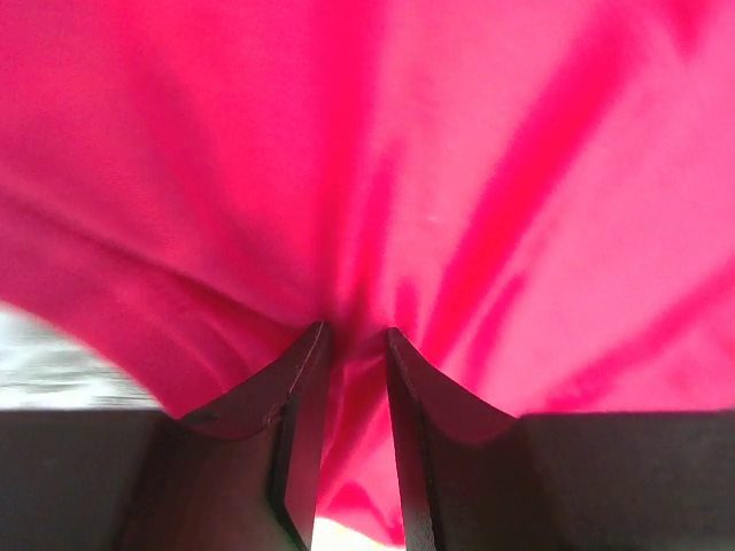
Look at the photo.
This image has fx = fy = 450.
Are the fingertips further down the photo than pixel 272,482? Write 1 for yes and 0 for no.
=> 0.
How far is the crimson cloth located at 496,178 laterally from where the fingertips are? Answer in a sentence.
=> The sideways correction needed to align the end effector with the crimson cloth located at 496,178 is 41mm right.
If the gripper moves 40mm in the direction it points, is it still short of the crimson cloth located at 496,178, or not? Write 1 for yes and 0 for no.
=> 0
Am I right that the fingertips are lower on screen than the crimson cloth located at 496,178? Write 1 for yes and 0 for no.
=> 1.
